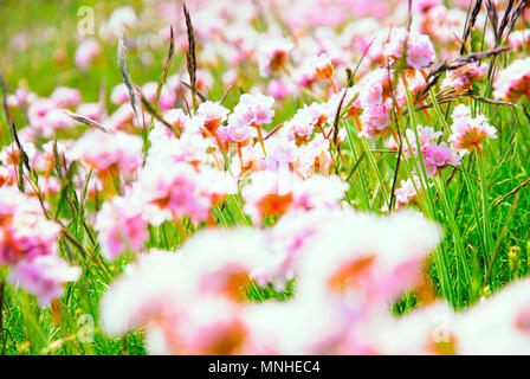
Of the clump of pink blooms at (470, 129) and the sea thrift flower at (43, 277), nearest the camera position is the sea thrift flower.
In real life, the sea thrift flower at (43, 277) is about 2.5 cm long.
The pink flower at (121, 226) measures 2.2 cm across.
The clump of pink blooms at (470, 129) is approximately 2.0 cm in width.
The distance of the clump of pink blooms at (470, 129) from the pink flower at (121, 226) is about 16.9 cm.
